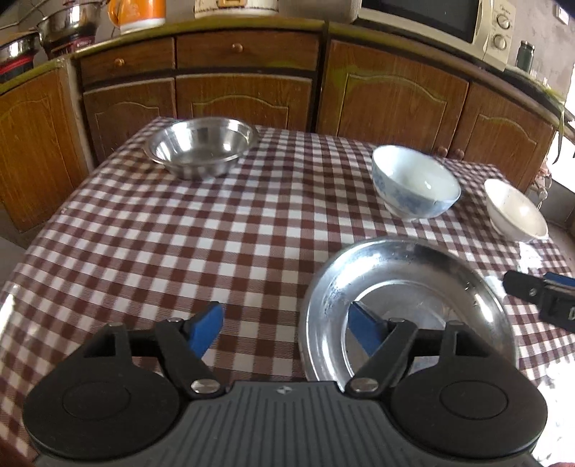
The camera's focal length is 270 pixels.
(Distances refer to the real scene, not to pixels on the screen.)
### What is the direct line distance between the point at (156, 124) and the point at (224, 129)? Answer in a sentence.
The 3D distance between the point at (156, 124) and the point at (224, 129) comes to 226 mm.

### Estimate depth: the point at (156, 124). Answer in a sentence.
The point at (156, 124) appears at a camera distance of 498 mm.

### In terms of depth, which comes first from the camera: the point at (326, 225) or the point at (373, 267)? Answer in a sentence.
Comparing the point at (326, 225) with the point at (373, 267), the nearer to the camera is the point at (373, 267).

### How far into the scene is the point at (73, 340), counting from the camera? Answer in a sentence.
Judging by eye, the point at (73, 340) is 173 mm from the camera.

### delta depth the point at (248, 216) vs the point at (292, 311)? Answer in a sentence.
From the camera, the point at (248, 216) is more distant than the point at (292, 311) by 81 mm.

